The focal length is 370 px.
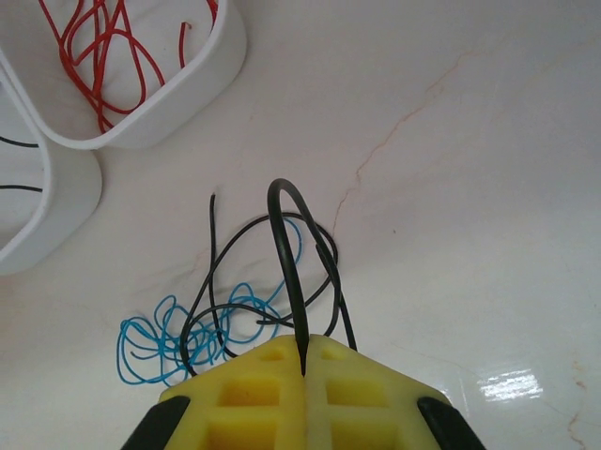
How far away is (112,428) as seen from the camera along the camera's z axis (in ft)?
1.033

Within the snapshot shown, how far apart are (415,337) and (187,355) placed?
17.6 centimetres

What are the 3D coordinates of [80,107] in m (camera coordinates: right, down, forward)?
(-0.177, -0.095, 0.296)

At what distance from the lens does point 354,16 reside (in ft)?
0.857

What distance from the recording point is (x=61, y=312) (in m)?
0.327

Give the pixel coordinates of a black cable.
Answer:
(284, 238)

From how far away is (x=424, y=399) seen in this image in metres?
0.063

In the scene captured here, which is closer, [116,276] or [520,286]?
[520,286]

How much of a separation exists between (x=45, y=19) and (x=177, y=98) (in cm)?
17.7

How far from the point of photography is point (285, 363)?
0.076 meters

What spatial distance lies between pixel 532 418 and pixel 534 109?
7.86 inches

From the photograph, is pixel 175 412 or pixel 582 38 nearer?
pixel 175 412

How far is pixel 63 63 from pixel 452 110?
1.026 ft

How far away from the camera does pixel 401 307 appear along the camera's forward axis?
0.256m

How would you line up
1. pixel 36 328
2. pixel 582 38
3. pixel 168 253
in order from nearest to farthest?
pixel 582 38
pixel 168 253
pixel 36 328

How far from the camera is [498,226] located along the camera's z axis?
240 millimetres

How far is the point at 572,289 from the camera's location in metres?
0.230

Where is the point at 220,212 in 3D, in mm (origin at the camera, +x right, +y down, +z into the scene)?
(-61, -10, 288)
